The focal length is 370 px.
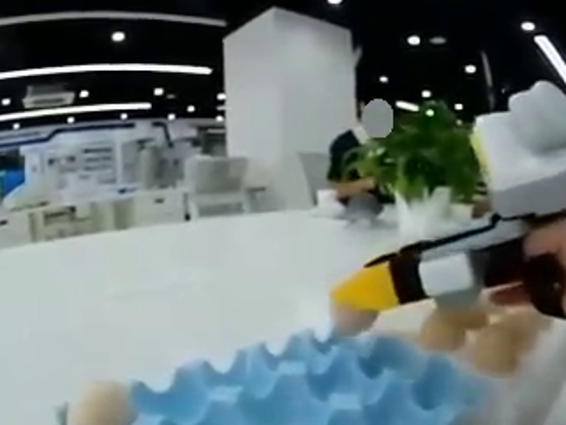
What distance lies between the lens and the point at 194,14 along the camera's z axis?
3.864 m

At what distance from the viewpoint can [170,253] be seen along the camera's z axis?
2.453 feet

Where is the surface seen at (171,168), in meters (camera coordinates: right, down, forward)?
(-1.101, -0.465, 3.650)

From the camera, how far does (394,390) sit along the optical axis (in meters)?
0.199

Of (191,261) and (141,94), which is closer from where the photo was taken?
(191,261)

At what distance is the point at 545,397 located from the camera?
0.728 ft

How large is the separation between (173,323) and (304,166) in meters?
1.687

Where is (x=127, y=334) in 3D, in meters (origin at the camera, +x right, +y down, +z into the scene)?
(-0.162, 0.125, 0.354)

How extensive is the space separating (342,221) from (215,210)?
82.43 inches

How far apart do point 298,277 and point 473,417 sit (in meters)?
0.370

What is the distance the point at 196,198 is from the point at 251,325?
8.991 ft

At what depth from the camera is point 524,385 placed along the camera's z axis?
24.5 cm

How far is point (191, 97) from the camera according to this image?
6.585 m

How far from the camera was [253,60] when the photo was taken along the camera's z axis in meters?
3.873

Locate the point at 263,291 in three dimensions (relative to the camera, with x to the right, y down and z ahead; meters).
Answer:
(-0.026, 0.107, 0.501)

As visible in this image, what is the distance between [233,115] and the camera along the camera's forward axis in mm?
4266

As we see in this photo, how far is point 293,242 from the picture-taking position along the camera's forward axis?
851 mm

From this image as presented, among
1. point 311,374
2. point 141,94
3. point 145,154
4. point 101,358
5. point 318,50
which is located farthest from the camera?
point 141,94

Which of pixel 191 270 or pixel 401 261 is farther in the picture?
pixel 191 270

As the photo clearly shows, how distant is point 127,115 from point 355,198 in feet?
21.199

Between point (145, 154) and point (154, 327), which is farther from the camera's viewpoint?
point (145, 154)

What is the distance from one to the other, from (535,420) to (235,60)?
443.4cm

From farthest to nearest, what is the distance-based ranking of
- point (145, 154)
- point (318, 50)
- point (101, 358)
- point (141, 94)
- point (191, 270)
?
point (141, 94), point (318, 50), point (145, 154), point (191, 270), point (101, 358)
